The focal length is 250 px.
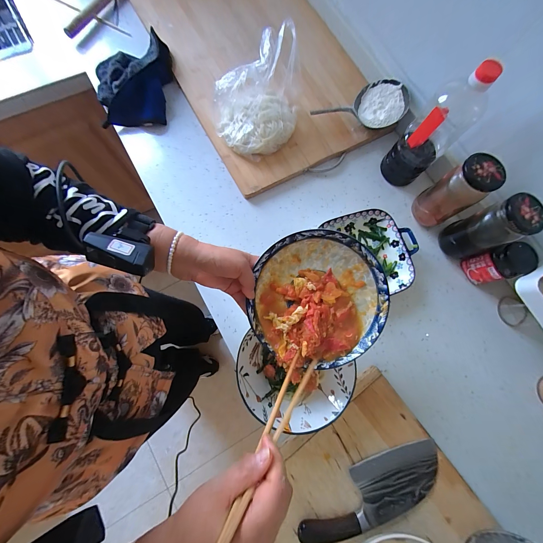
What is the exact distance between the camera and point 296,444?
434mm

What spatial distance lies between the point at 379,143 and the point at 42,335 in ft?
2.308

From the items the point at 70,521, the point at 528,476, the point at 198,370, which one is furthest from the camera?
the point at 198,370

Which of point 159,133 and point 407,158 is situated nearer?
point 407,158

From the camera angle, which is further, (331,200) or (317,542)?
(331,200)

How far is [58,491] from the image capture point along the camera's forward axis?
0.996 feet

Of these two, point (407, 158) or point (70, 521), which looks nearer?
point (70, 521)

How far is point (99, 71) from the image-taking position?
595 millimetres

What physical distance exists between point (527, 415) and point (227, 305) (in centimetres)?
64.8

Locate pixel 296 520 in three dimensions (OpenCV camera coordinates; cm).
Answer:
(4.1, 40.9, 40.4)

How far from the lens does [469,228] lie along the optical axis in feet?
1.566

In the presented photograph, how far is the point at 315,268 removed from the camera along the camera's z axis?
0.374m

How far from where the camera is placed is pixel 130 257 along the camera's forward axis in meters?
0.269

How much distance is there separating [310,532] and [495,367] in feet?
1.547

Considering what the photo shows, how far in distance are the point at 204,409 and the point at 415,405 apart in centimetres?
97.7

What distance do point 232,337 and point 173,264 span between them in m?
0.217

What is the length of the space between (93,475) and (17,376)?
25.2 centimetres

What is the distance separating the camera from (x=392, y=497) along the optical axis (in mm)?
420

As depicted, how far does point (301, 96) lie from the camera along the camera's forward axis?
557mm

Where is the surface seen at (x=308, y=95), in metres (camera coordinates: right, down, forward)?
(0.088, -0.417, 0.584)

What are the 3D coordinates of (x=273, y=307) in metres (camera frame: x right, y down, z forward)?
(0.004, 0.056, 0.381)

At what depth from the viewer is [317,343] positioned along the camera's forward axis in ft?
1.175

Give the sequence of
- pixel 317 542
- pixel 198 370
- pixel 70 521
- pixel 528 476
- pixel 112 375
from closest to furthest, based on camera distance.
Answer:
pixel 70 521 < pixel 112 375 < pixel 317 542 < pixel 528 476 < pixel 198 370
